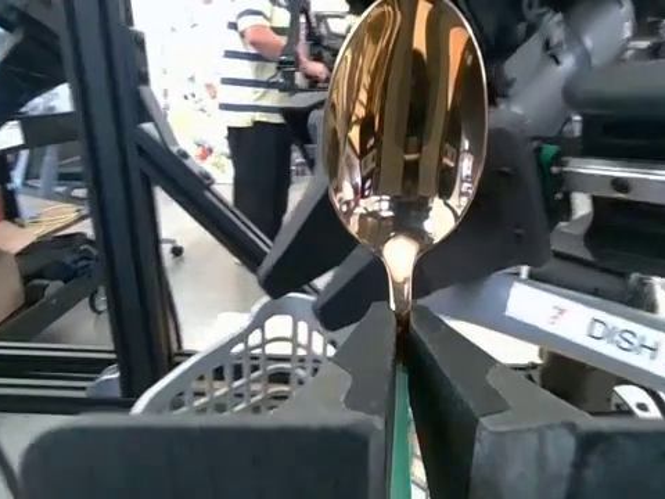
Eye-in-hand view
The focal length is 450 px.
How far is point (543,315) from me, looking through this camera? 15.0 cm.
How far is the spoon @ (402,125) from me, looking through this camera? 10.3 cm.
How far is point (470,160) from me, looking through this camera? 10.5 cm.
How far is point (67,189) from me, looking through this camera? 208.6 cm.
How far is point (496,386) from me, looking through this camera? 6.5 cm.
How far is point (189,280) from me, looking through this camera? 234.5 cm.
